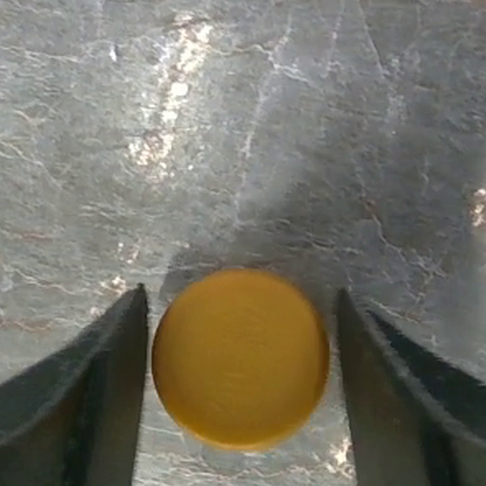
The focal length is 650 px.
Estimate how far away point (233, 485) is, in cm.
16.8
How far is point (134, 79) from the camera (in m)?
0.151
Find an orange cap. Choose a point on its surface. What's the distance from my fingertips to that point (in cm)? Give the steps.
Where the fingertips would meet: pixel (245, 307), depth ≈ 14.9 cm
Orange cap: pixel (241, 358), depth ≈ 13.9 cm
Forward = object depth - fingertip depth = 13.9 - 14.9 = -1.0 cm
Right of the fingertips ≈ -0.1 cm
Down from the fingertips ≈ 1.0 cm
Total distance = √(forward² + right² + down²) = √((-1.0)² + (-0.1)² + 1.0²) = 1.4 cm
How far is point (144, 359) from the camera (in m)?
0.133
